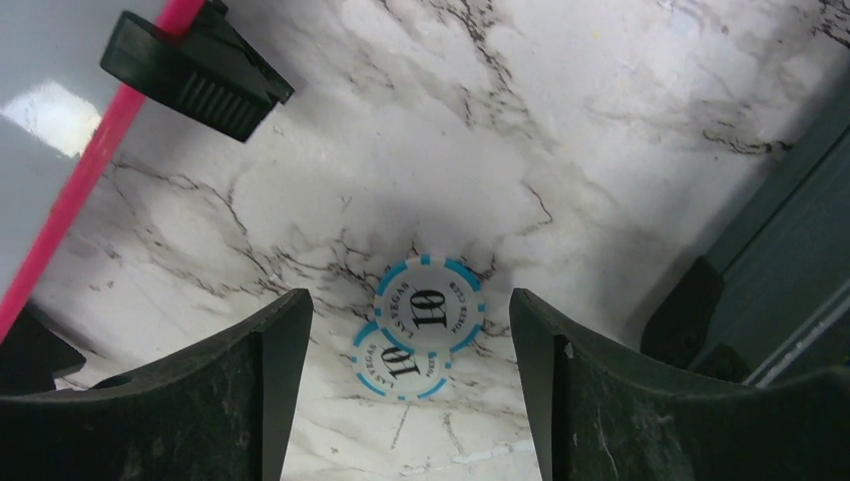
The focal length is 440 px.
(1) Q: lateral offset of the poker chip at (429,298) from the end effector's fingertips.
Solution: 6 mm right
